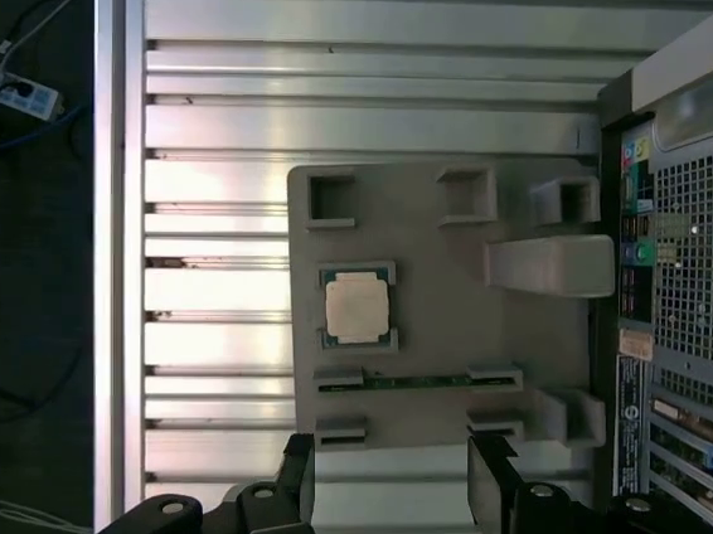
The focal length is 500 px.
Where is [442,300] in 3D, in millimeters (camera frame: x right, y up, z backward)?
(63, -24, -363)

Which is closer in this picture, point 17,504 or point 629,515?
point 629,515

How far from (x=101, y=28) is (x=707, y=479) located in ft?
1.589

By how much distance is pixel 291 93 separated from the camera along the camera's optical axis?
0.365m

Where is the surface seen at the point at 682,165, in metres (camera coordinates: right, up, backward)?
(0.191, 0.059, -0.287)

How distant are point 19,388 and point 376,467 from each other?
114.7 cm

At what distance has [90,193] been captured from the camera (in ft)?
3.822

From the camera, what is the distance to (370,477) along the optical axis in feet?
1.222

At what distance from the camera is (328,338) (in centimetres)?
35.0

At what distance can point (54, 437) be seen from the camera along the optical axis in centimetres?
118.2

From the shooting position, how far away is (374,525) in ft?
1.225

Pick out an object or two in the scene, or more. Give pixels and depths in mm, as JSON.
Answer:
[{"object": "cpu", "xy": [357, 306], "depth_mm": 347}, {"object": "long green memory stick", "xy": [417, 382], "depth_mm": 359}, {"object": "grey holder", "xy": [441, 318], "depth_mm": 363}]

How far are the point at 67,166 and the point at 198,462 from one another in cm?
104.0

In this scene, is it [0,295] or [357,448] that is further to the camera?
[0,295]

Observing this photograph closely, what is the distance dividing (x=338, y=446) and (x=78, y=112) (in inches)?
44.87

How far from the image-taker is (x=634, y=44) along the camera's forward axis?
36.7cm

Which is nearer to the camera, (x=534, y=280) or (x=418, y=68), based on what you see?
(x=534, y=280)

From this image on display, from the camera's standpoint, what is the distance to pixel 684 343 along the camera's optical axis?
0.929 ft
